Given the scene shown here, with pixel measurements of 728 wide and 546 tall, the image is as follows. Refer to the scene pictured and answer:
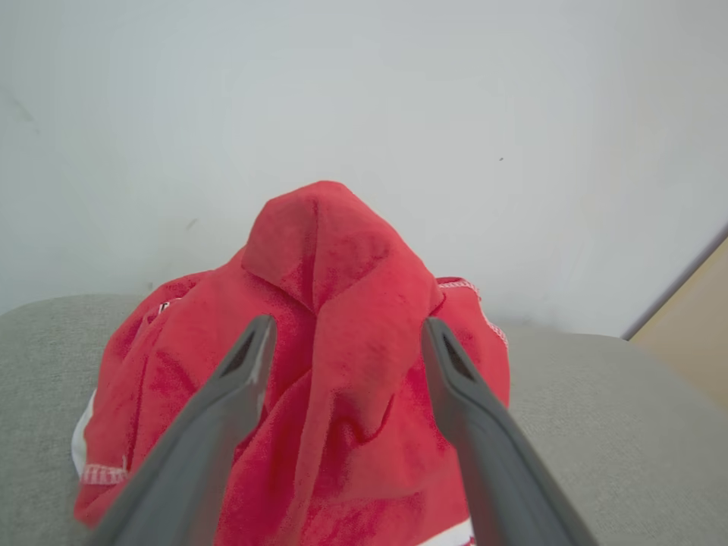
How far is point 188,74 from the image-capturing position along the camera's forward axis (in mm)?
324

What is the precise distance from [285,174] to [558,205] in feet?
1.38

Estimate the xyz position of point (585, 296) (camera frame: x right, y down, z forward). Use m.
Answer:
(0.449, 0.047, 0.756)

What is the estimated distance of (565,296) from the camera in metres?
0.73

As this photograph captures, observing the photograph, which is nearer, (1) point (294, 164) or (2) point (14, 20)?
(2) point (14, 20)

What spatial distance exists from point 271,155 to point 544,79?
1.087 feet

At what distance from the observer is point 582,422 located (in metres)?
0.34

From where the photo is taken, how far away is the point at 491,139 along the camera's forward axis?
47.1 centimetres

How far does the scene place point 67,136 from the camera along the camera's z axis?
0.31m

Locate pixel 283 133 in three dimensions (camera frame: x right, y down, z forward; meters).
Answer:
(-0.082, -0.141, 0.380)

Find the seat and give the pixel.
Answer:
(626,425)

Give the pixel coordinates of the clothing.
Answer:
[323, 251]

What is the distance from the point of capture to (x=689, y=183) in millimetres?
662

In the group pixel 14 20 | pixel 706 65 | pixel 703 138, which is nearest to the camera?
pixel 14 20

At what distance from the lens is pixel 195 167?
14.43 inches

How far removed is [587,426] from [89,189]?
522 millimetres

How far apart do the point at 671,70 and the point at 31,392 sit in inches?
29.98

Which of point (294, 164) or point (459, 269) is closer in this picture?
point (294, 164)

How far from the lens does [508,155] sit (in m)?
0.49
